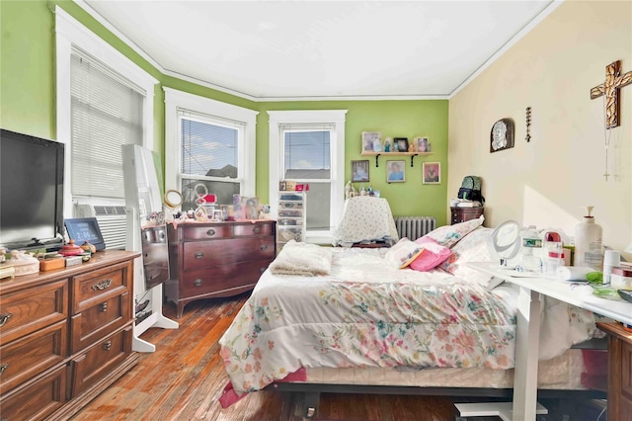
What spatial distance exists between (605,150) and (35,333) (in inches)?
126

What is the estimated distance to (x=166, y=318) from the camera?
2.72m

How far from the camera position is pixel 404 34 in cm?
255

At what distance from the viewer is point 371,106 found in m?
4.01

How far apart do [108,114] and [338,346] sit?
2841 mm

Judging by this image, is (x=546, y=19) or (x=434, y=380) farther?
(x=546, y=19)

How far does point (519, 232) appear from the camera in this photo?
5.45ft

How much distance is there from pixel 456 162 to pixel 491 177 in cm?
80

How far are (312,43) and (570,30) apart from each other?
195 cm

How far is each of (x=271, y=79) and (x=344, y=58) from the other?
0.98 metres

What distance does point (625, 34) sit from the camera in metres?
1.60

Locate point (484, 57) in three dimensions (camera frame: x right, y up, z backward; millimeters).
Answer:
(1702, 1542, -2924)

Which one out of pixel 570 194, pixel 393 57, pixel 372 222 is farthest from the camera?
pixel 372 222

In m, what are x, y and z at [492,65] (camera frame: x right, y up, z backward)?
(1.78, 1.46, -2.93)

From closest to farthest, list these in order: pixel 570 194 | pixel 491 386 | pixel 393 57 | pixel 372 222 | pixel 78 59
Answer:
pixel 491 386 → pixel 570 194 → pixel 78 59 → pixel 393 57 → pixel 372 222

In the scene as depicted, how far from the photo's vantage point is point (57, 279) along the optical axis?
1.47 m

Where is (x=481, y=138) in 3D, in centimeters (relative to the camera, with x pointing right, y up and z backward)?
(180, 78, -314)

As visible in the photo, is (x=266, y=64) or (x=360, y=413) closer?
(x=360, y=413)

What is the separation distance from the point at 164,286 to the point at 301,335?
7.08 feet

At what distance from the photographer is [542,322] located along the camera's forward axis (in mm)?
1527

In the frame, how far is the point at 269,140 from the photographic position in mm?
4129

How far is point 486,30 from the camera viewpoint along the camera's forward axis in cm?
248
